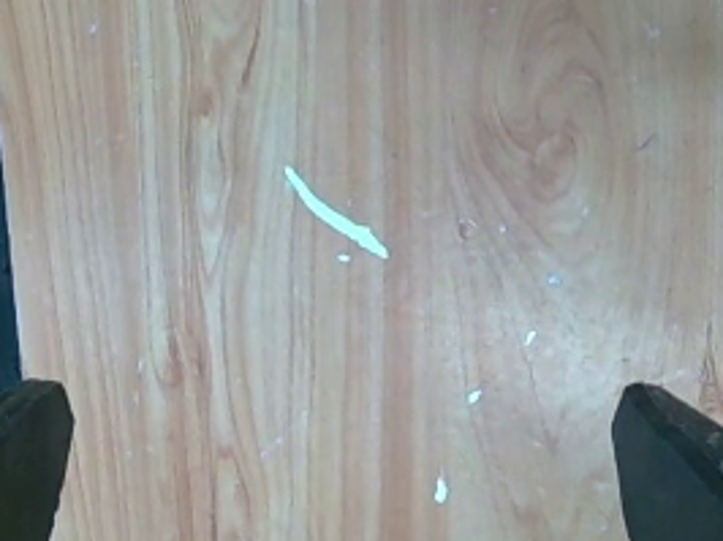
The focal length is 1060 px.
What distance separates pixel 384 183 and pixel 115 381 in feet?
0.344

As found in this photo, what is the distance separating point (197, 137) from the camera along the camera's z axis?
0.894 feet

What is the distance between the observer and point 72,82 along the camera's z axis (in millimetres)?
289

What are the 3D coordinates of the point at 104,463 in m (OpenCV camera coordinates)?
(-0.075, 0.056, 0.309)

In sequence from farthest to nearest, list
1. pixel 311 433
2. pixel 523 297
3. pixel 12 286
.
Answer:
pixel 12 286 → pixel 311 433 → pixel 523 297

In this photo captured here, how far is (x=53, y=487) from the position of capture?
0.479 ft

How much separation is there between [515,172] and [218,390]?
4.05 inches

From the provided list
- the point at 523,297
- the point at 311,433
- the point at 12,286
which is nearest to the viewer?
the point at 523,297

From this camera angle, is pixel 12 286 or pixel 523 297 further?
pixel 12 286

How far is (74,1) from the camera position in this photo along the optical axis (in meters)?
0.284

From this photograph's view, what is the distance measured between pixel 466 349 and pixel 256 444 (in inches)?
2.67

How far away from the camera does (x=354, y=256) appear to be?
0.842 ft

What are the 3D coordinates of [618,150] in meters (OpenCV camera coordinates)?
(0.054, -0.025, 0.221)

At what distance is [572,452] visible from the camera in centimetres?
23.9

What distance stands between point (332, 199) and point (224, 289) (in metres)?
0.042

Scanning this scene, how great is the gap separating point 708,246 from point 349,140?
0.283 feet

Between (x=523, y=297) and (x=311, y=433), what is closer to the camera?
(x=523, y=297)

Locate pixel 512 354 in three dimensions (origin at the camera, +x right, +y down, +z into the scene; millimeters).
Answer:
(34, 19, 241)

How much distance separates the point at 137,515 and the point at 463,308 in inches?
4.87

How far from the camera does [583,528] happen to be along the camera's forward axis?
0.241 metres

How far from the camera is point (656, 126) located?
8.53 inches

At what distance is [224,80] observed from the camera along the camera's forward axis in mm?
266
